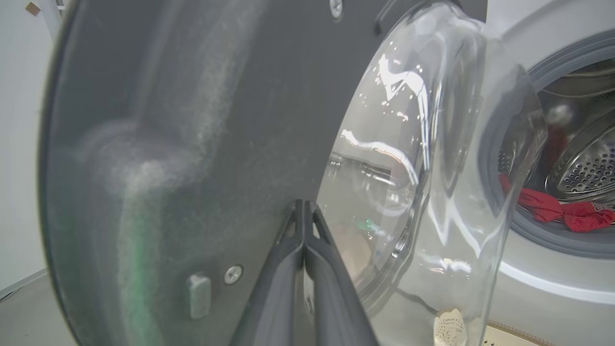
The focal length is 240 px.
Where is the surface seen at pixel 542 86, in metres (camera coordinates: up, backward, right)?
(0.106, -0.303, 0.316)

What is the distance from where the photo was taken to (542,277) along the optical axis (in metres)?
0.375

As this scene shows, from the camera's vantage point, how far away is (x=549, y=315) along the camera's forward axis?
386 mm

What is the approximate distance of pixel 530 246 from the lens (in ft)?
1.262

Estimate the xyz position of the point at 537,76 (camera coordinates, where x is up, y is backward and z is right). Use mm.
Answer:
(120, -303, 309)

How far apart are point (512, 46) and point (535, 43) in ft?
0.082

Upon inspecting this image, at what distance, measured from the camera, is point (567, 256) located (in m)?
0.356

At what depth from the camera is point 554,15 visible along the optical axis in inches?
10.38

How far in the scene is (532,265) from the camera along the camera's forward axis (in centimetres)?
38.4

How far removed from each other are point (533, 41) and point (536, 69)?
38 millimetres

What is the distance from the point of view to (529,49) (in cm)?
29.5

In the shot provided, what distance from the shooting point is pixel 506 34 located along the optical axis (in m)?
0.295

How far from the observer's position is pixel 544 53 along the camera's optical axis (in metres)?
0.289

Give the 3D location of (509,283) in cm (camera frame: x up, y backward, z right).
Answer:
(-21.1, -41.0, 36.5)
